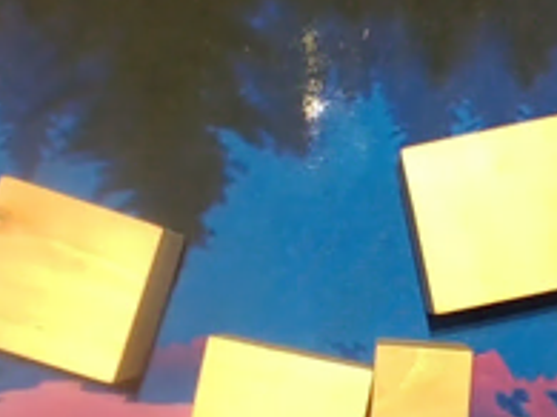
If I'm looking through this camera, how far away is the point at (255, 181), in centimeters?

About 42.8 centimeters

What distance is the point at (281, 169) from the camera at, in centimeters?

About 42.8 centimeters

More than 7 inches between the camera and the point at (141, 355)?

Yes

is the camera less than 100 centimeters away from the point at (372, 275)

Yes

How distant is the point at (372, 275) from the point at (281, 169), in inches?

About 1.8 inches

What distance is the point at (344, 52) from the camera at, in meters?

About 0.429 meters

